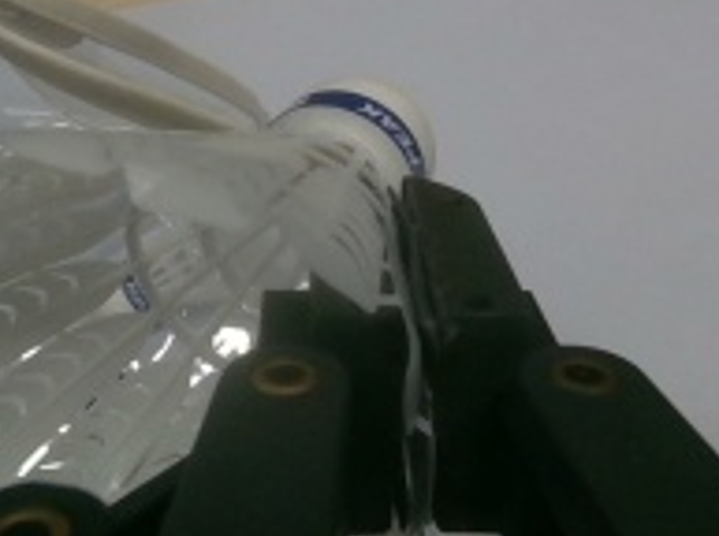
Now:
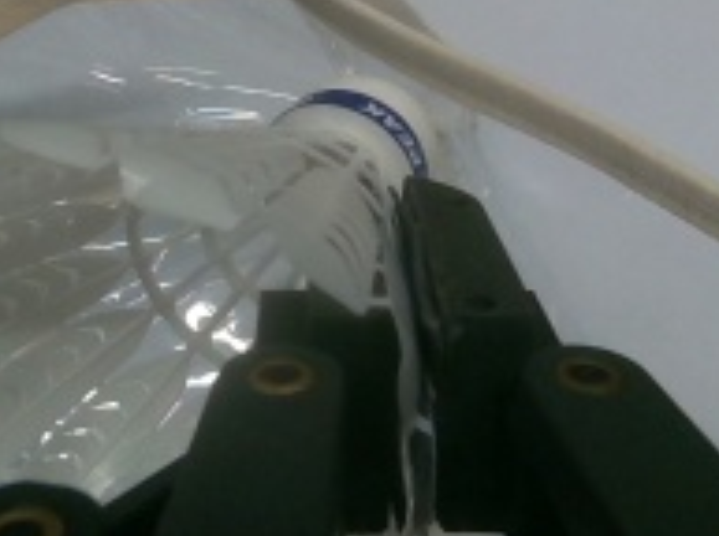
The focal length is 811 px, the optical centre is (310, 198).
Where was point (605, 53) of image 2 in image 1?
[392, 53]
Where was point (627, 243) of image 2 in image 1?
hidden
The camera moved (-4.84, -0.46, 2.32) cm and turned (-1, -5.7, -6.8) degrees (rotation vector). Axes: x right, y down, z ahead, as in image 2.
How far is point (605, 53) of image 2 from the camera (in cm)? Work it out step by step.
In image 1: (392, 53)
Lens distortion: small
Corrected for the turn = (392, 53) rotated by (1, 5.7, 6.8) degrees = (493, 52)
Shift in x = 493 − 605 = -112 px
Pixels from centre = 493 − 310 = 183 px
Depth = (focal length × move right − pixels from centre × move ahead) ÷ shift = (811 × (-4.84) − 183 × 2.32) ÷ (-112) = (-3925.24 − 424.56) ÷ (-112) = -4349.8 ÷ (-112) = 38.8 cm
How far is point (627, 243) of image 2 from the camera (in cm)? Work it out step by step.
In image 1: hidden, so can't triangulate
Estimated depth ≈ 35.0 cm
